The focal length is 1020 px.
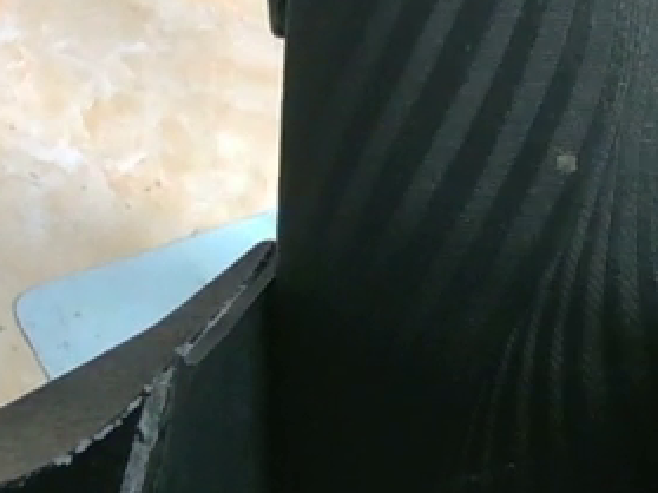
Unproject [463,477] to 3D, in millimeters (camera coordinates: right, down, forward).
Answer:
(16, 26, 120)

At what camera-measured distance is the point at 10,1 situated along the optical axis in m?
0.464

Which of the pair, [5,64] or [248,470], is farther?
[5,64]

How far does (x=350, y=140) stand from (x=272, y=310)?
2.3 cm

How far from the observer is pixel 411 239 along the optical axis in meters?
0.116

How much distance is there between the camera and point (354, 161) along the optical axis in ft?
0.388

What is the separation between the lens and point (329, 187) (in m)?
0.121

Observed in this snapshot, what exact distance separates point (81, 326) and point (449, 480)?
28.5 cm

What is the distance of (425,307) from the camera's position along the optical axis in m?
0.117

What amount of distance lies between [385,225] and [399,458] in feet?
0.090

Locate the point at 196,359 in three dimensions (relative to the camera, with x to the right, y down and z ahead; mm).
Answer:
(-12, 11, 103)

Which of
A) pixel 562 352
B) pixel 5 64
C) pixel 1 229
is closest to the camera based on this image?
pixel 562 352

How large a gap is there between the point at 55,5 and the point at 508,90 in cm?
40.1

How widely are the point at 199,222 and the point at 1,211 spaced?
0.245 feet

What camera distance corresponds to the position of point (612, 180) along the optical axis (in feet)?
0.363

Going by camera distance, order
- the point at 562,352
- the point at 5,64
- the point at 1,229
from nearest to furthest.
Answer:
the point at 562,352 < the point at 1,229 < the point at 5,64

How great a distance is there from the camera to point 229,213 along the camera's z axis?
443 mm

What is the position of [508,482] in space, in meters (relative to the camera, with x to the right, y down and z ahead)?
(0.021, 0.027, 0.119)

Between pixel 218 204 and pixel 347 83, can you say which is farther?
pixel 218 204

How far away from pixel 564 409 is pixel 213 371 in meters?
0.039

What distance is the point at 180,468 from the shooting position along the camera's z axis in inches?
3.83

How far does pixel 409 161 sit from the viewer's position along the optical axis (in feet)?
0.377

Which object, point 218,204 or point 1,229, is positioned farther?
point 218,204
